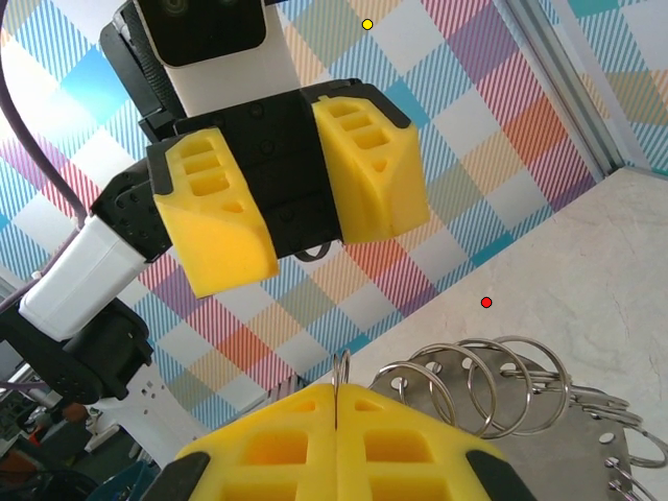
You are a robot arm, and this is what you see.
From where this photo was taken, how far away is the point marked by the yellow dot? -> 25.3 in
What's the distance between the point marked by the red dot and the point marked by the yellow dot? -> 18.8 in
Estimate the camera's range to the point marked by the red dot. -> 25.5 in
